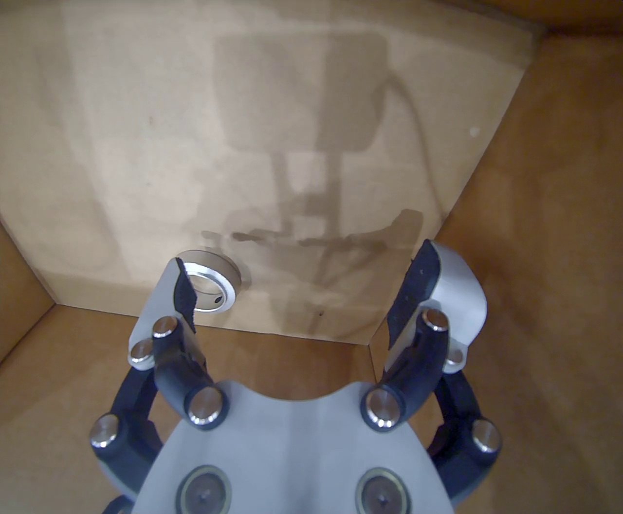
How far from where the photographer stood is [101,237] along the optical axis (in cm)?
15.1

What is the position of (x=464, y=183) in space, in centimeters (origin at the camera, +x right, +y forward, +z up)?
(8.6, 11.5, 3.4)

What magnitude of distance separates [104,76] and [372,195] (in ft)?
0.44

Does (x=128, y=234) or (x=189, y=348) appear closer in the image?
(x=189, y=348)

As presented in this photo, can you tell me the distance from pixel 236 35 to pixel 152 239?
0.399 ft

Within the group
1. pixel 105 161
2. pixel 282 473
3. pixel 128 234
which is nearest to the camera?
pixel 282 473

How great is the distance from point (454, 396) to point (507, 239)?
0.210 ft

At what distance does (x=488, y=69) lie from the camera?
8.5 centimetres

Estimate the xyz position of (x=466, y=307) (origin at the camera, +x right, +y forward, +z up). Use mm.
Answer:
(58, 77, -20)

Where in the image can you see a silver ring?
(228, 287)

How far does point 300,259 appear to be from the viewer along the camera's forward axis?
0.15m

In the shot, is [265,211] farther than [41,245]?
No

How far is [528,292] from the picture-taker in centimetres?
7.6

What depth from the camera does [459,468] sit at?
5.5cm

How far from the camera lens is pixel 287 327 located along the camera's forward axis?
19.8 centimetres

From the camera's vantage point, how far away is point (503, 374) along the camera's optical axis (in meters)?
0.08

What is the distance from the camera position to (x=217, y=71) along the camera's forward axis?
3.64 inches

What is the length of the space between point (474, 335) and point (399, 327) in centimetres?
2.6
